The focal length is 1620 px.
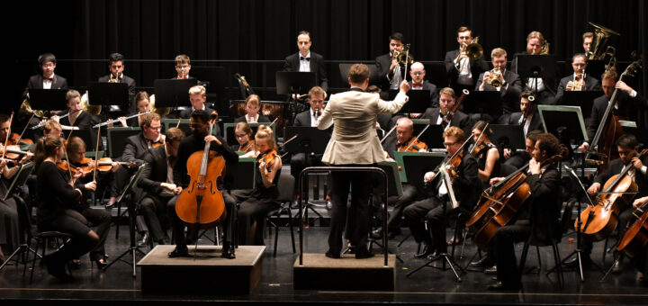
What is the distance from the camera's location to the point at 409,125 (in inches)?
585

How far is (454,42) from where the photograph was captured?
23.4m

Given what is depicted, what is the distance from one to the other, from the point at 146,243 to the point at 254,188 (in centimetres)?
112

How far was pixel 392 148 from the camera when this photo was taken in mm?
15825

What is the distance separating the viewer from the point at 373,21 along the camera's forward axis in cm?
2359

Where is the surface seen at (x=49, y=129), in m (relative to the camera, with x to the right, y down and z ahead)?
(-2.53, -0.22, 14.96)

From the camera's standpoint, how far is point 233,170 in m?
13.3

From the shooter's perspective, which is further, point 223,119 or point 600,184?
point 223,119

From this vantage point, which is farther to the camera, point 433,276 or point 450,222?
point 450,222

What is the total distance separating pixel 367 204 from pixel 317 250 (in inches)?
109

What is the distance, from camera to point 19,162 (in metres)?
14.0

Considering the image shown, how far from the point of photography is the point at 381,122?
57.3 feet

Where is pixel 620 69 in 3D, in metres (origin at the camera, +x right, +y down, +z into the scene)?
(3.96, -1.11, 21.65)

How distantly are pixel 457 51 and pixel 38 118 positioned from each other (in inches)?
193

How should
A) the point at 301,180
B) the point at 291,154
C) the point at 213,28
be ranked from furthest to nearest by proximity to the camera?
1. the point at 213,28
2. the point at 291,154
3. the point at 301,180

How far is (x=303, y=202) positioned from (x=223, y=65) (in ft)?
24.8

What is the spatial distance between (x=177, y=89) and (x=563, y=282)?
637cm

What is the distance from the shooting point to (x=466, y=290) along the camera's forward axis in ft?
38.1

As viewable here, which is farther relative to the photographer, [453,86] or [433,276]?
[453,86]

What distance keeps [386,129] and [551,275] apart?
506 cm

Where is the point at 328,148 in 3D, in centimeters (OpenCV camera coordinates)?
(3, -4, 1157)

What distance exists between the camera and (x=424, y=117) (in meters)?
17.3

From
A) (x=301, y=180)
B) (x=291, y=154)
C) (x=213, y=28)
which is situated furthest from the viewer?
(x=213, y=28)
